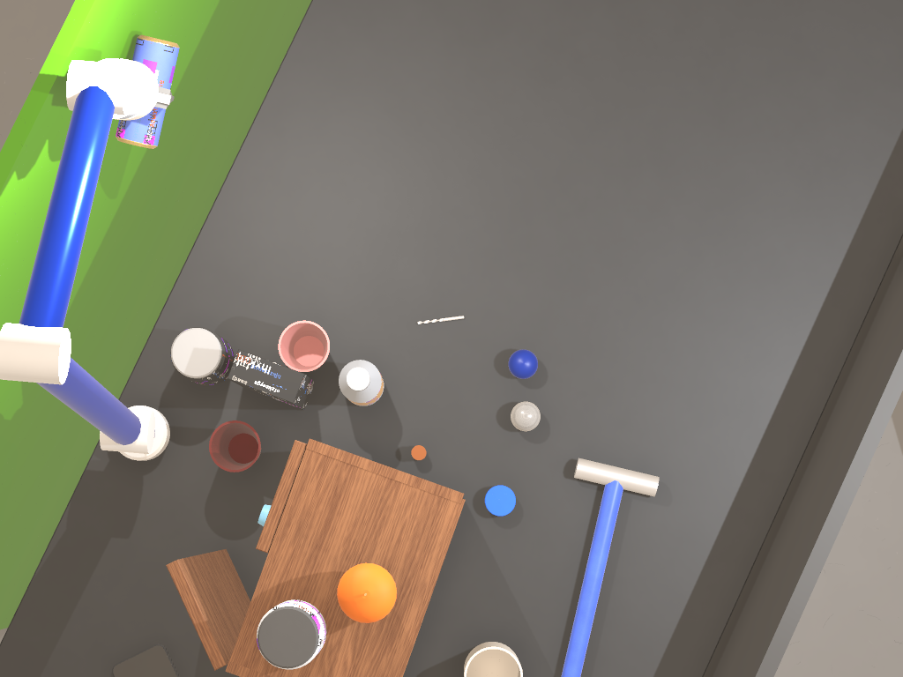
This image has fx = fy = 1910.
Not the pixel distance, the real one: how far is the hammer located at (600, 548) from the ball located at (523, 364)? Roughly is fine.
26 centimetres
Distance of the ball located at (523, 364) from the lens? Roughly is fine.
253 centimetres
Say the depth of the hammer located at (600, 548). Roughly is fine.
252 centimetres
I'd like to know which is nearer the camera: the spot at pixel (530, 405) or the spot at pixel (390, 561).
the spot at pixel (390, 561)
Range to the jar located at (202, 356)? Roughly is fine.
244 centimetres
